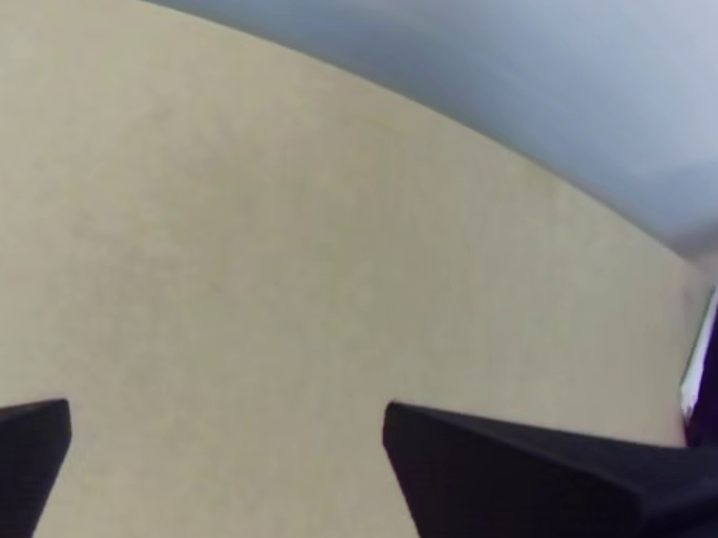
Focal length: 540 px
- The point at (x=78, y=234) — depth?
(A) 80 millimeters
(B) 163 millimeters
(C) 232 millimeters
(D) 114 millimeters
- (C) 232 millimeters
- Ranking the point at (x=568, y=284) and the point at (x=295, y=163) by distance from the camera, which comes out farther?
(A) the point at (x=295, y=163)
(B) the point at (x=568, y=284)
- (B) the point at (x=568, y=284)
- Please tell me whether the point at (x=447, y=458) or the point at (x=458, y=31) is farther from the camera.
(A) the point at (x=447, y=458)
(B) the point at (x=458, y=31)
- (B) the point at (x=458, y=31)
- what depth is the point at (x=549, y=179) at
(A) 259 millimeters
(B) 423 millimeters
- (B) 423 millimeters
